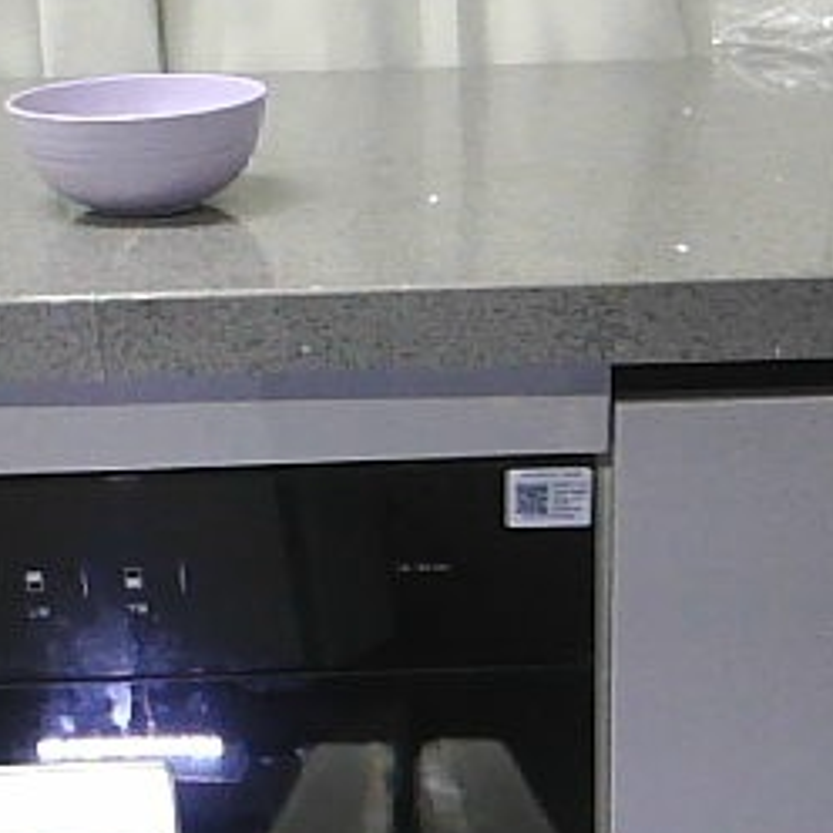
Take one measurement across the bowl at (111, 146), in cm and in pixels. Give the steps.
True span ≈ 11.2 cm
Opposite edges: (25, 146), (253, 146)
Apparent span = 253 - 25 = 228 px
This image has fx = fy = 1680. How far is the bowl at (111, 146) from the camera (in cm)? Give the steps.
Distance from the camera = focal length * true span / apparent span = 1680 * 11.2 / 228 = 82.5 cm
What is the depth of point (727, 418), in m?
0.771
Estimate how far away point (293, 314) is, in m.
0.728
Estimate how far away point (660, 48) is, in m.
1.322
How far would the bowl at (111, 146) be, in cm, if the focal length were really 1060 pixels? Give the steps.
Distance from the camera = focal length * true span / apparent span = 1060 * 11.2 / 228 = 52.1 cm
